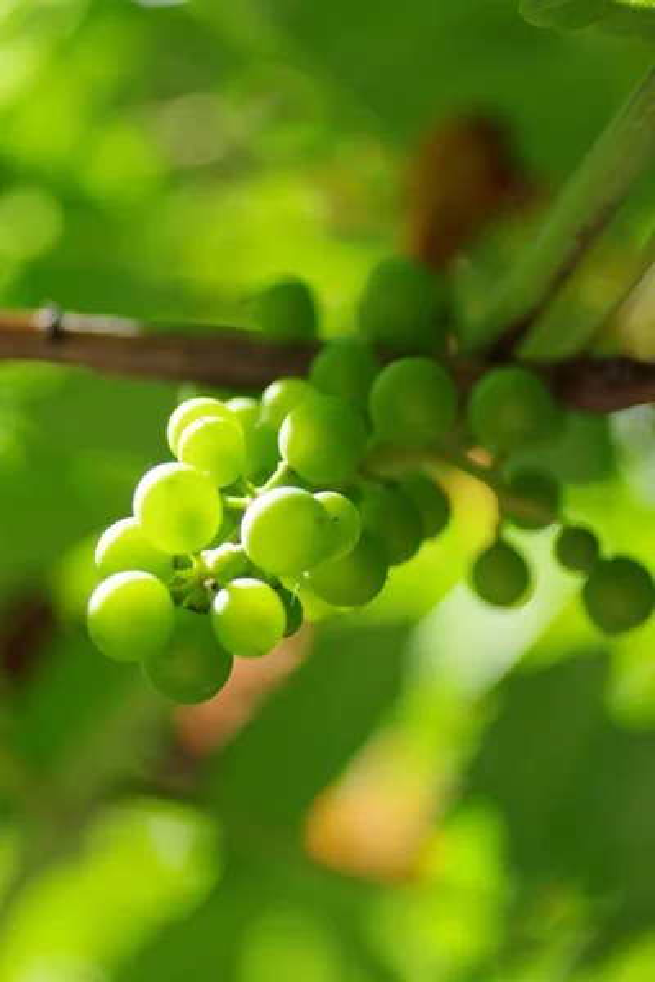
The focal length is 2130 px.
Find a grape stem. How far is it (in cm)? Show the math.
Pixel: (460, 463)
Endpoints: (377, 449), (557, 516)
Size in pixels = sqrt((557 - 377)**2 + (516 - 449)**2) = 192 px
Real size ~ 2.5 cm
Distance from the camera = focal length * real size / size in pixels = 2130 * 2.5 / 192 = 27.7 cm
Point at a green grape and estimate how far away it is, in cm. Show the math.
Pixel: (403, 308)
Endpoints: (379, 264), (431, 354)
Size in pixels = sqrt((431 - 379)**2 + (354 - 264)**2) = 104 px
Real size ~ 1.4 cm
Distance from the camera = focal length * real size / size in pixels = 2130 * 1.4 / 104 = 28.7 cm
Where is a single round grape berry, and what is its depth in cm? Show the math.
Pixel: (513, 409)
Endpoints: (470, 400), (562, 423)
Size in pixels = sqrt((562 - 470)**2 + (423 - 400)**2) = 95 px
Real size ~ 1.2 cm
Distance from the camera = focal length * real size / size in pixels = 2130 * 1.2 / 95 = 26.9 cm
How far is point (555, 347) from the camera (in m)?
0.297
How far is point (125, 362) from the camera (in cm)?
29.2
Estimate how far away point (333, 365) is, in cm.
28.0
